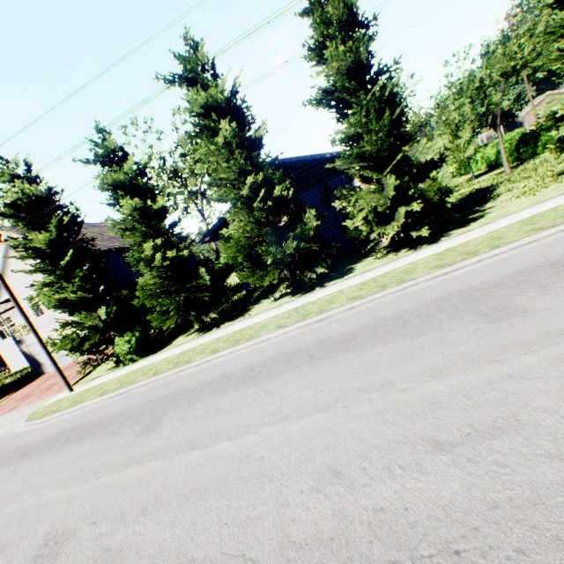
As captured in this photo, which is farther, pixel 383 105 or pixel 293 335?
pixel 383 105

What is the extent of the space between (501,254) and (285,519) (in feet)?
26.8

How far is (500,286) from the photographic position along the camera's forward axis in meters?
6.04

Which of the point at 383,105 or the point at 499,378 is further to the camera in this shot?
the point at 383,105

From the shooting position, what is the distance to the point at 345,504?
3.08 meters

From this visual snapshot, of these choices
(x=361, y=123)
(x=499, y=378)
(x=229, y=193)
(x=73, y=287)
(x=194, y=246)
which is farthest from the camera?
(x=194, y=246)

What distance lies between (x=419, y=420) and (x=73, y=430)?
34.6 ft

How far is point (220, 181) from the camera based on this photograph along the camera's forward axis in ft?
41.1

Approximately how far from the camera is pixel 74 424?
9.68 m

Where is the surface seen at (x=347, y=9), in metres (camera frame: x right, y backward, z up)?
(2.34, -10.04, 9.71)

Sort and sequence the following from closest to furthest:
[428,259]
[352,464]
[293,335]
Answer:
[352,464], [293,335], [428,259]

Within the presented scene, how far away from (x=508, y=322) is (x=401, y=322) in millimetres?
2021

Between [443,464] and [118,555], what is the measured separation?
431 cm

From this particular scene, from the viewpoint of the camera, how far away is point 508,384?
3.63 metres

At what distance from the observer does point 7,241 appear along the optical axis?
45.0 feet

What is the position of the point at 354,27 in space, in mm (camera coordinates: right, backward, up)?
(2769, -10742, 9685)

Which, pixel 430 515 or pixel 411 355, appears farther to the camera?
pixel 411 355

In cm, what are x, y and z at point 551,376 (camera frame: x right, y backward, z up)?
(331, -347, -117)

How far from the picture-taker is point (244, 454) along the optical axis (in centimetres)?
454

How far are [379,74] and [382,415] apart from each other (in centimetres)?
1211

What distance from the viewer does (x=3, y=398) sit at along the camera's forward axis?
21.2m

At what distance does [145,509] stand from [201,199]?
3697cm

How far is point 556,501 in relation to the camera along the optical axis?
2.35 metres
